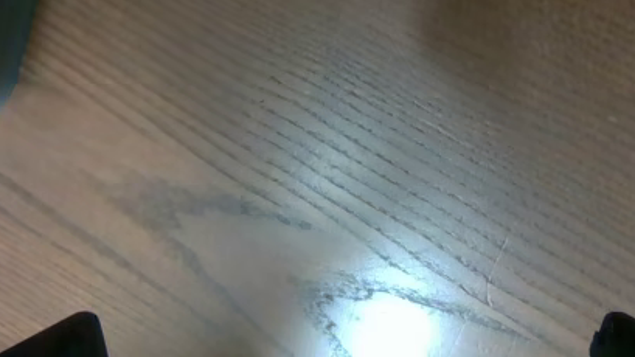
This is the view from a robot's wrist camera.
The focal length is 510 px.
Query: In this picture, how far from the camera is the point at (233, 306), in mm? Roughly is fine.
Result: About 266 millimetres.
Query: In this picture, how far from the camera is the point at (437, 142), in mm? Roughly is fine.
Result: 206 millimetres, roughly.
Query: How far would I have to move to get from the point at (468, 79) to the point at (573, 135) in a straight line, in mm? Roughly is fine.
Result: About 46 millimetres, straight-line.
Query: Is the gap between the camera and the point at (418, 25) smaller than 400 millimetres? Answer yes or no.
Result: yes
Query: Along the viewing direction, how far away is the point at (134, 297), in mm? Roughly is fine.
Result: Roughly 286 millimetres.
